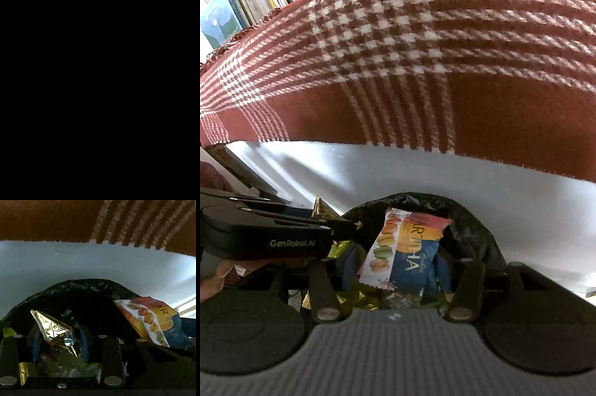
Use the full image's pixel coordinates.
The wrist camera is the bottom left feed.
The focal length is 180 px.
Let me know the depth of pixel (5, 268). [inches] roughly 9.8 inches
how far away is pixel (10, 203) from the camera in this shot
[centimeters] roughly 9.6 centimeters
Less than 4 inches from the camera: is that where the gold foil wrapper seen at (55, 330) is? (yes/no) no
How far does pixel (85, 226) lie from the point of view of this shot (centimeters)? roughly 13.0 centimeters
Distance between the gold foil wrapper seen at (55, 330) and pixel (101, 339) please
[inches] roughly 2.0 inches
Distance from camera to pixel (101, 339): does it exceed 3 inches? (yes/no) yes
